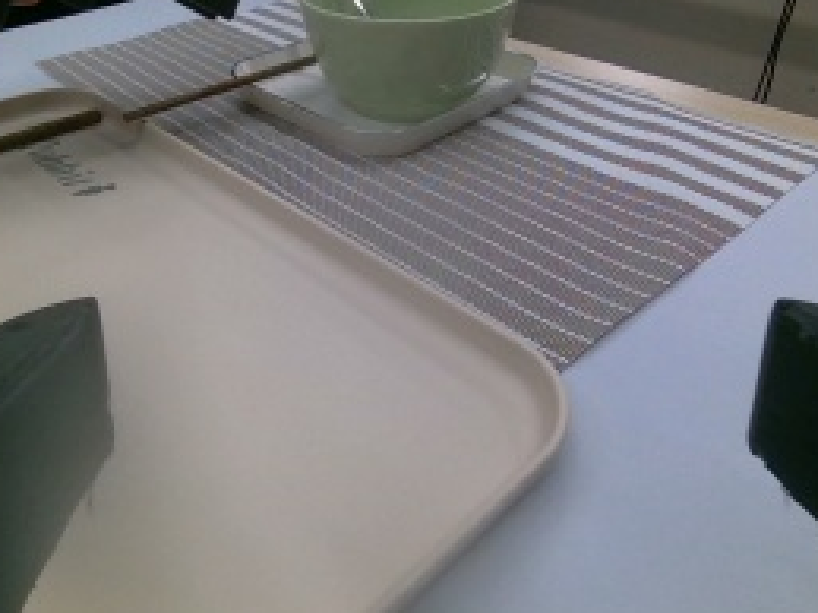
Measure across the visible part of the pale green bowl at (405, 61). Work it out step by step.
Real size ≈ 10.0 cm
Edge pixels: (311, 42), (503, 42)
Size in pixels = 503 − 311 = 192 px
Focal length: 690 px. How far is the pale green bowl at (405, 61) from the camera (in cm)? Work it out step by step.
Distance = focal length × real size / size in pixels = 690 × 10.0 / 192 = 35.9 cm
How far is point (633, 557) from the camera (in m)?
0.175
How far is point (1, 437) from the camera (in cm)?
6.4
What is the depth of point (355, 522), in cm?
18.4
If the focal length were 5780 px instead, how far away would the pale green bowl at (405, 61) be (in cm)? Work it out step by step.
Distance = focal length × real size / size in pixels = 5780 × 10.0 / 192 = 301.0 cm
